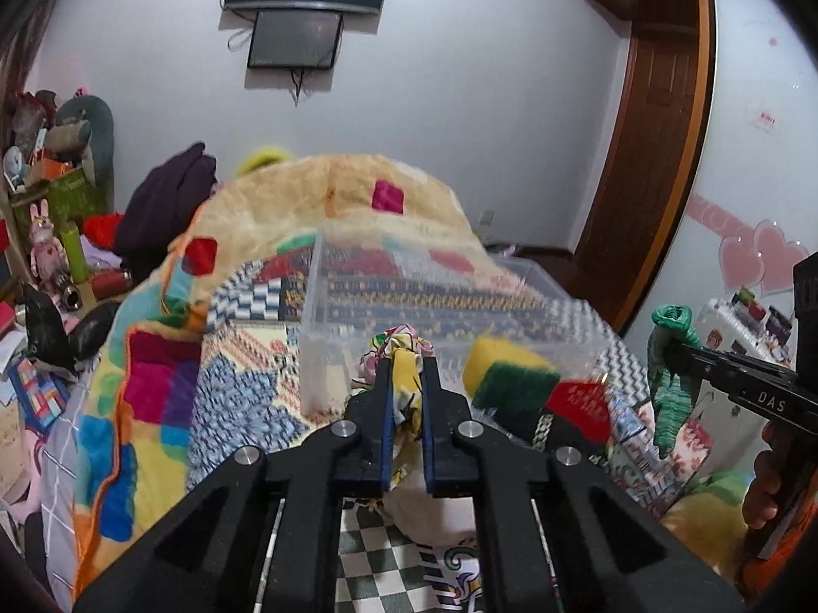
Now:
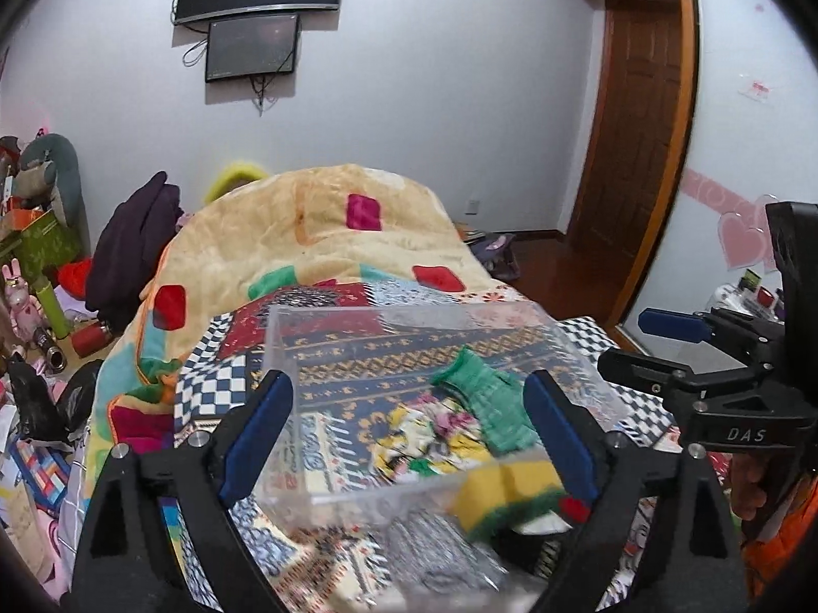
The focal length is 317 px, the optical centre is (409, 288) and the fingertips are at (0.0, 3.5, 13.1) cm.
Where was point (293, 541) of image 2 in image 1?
[307, 420]
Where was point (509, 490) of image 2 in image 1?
[511, 355]
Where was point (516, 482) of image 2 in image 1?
[516, 354]
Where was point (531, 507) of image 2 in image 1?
[526, 377]
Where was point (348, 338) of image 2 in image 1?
[373, 276]
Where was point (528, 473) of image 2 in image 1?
[525, 353]
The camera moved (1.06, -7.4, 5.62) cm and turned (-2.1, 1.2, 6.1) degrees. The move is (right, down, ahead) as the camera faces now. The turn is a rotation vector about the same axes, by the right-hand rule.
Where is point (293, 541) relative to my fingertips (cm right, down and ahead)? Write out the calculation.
In image 1: (307, 420)
Lens distortion: too large to triangulate
Depth ≈ 14.7 cm
Right of the camera ≈ -7.6 cm
Down from the camera ≈ 16.7 cm
Offset = (right, down, depth) - fingertips = (-7.6, 16.7, 14.7) - (0.0, 3.5, 13.1) = (-7.6, 13.2, 1.6) cm
Would the fingertips close on that exact spot? no
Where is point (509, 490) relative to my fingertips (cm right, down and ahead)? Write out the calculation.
In image 1: (511, 355)
Lens distortion: too large to triangulate
Depth ≈ 12.6 cm
Right of the camera ≈ 4.9 cm
Down from the camera ≈ 9.9 cm
Offset = (right, down, depth) - fingertips = (4.9, 9.9, 12.6) - (0.0, 3.5, 13.1) = (4.9, 6.4, -0.5) cm
Would the fingertips close on that exact spot? no
